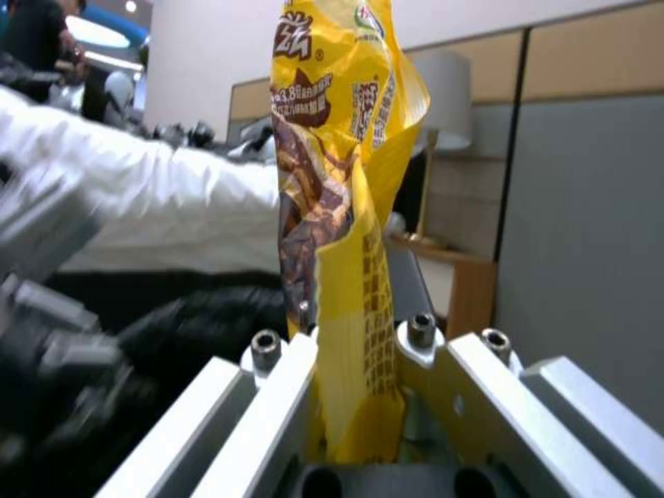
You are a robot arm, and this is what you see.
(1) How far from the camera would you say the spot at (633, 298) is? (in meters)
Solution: ~1.08 m
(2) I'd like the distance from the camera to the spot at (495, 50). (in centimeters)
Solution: ~139 cm
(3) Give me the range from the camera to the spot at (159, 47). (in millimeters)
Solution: ~3528 mm
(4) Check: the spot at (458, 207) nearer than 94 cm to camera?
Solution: no
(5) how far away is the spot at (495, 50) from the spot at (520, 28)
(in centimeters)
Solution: ~10 cm
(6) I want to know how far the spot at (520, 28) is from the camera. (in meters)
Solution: ~1.33 m
